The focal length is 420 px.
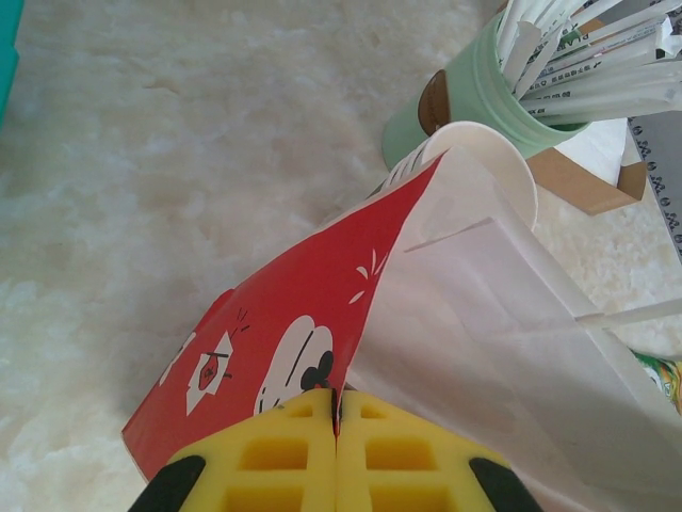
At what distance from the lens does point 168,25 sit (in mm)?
361

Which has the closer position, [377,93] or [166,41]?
[166,41]

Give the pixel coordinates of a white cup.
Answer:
(485, 160)

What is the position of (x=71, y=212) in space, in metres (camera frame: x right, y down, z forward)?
(-0.194, -0.035, 0.307)

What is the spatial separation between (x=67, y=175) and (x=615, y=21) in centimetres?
42.9

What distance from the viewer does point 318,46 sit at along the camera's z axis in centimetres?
41.3

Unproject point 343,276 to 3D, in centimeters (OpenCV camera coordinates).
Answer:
(0.2, 0.4, 10.3)

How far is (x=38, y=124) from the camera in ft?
1.015

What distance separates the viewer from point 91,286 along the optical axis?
11.93 inches

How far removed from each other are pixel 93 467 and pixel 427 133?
0.354 meters

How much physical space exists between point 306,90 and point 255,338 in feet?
1.070

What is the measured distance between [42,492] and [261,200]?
0.845ft

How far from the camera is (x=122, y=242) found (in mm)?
316

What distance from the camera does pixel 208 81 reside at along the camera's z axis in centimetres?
36.4

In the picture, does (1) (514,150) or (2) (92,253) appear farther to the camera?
(2) (92,253)

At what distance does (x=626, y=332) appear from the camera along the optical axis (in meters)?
0.502

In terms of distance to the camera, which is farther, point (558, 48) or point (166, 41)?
point (166, 41)

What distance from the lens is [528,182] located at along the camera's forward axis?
0.267m
